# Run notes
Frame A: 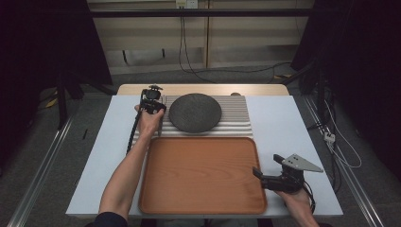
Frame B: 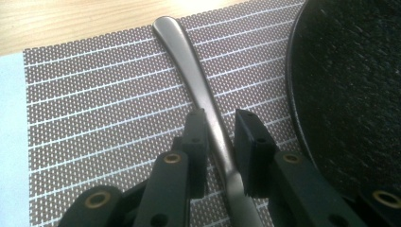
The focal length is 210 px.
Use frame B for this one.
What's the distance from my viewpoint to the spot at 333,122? 9.9 cm
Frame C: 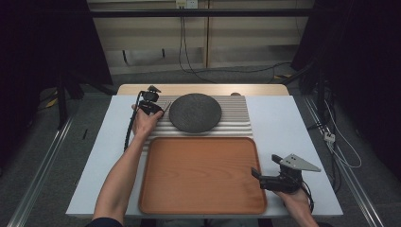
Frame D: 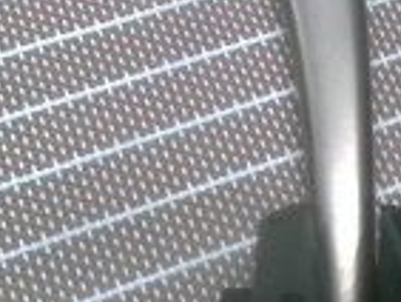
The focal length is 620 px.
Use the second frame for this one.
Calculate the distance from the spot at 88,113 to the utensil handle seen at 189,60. 6.4 cm
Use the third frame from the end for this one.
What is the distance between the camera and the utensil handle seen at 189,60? 12.0 cm
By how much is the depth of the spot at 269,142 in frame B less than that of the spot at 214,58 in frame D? 5.4 cm
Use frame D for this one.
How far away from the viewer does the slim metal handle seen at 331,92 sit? 10.3 cm
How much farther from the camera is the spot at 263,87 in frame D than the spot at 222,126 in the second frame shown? 2.4 cm
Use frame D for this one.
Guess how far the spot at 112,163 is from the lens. 11.8 cm
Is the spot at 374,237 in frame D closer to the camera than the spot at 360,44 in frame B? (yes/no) yes
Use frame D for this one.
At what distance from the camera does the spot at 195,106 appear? 12.1 cm
